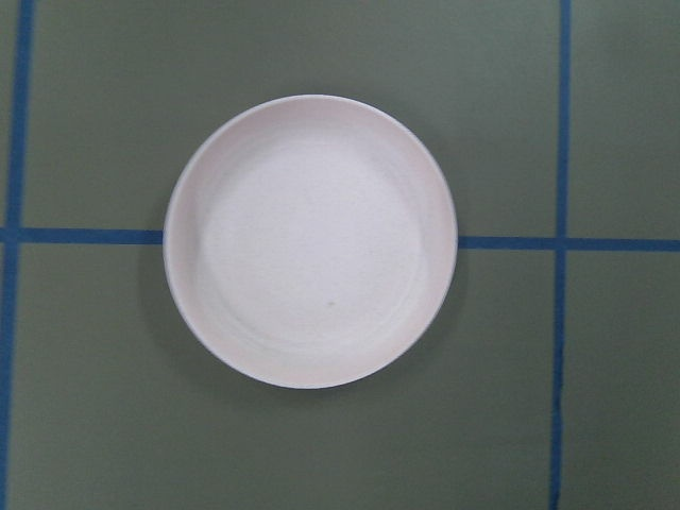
distance from camera to pixel (x=303, y=313)?
Options: 58.3 centimeters | 96.9 centimeters | 35.1 centimeters
35.1 centimeters
Find the depth of pixel (x=118, y=250).
Options: 20.1 centimeters | 33.3 centimeters | 55.1 centimeters | 12.1 centimeters
33.3 centimeters
Under 70 centimeters from the camera, pixel (x=223, y=290)?
Options: No | Yes
Yes
Estimate the true distance between pixel (x=502, y=409) and pixel (x=300, y=445).
Options: 15.9 centimeters | 29.9 centimeters | 8.5 centimeters
15.9 centimeters
Pixel (x=502, y=409) — depth?
Options: 38.6 centimeters | 18.6 centimeters | 9.0 centimeters | 80.1 centimeters
38.6 centimeters
How far off is pixel (x=426, y=418) from whoever took this picture?
Options: 79.2 centimeters | 37.4 centimeters
37.4 centimeters
What is the distance between pixel (x=303, y=313) and pixel (x=426, y=418), measured point to point?
Options: 12.5 centimeters | 6.0 centimeters | 18.1 centimeters | 8.6 centimeters
12.5 centimeters
